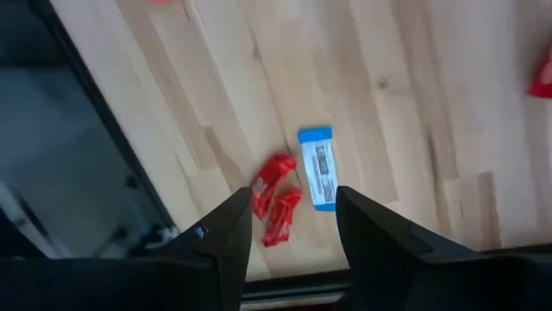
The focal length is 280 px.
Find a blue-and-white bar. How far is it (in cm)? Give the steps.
Position in the image: (318, 168)
Edge pixels: (305, 171), (336, 168)
Size in pixels = sqrt((336 - 305)^2 + (171 - 168)^2) = 31 px
Real size ≈ 3.2 cm
Depth = focal length * real size / size in pixels = 280 * 3.2 / 31 = 28.9 cm
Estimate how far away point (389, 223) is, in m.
0.075
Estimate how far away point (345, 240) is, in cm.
9.6
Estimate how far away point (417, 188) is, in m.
0.283
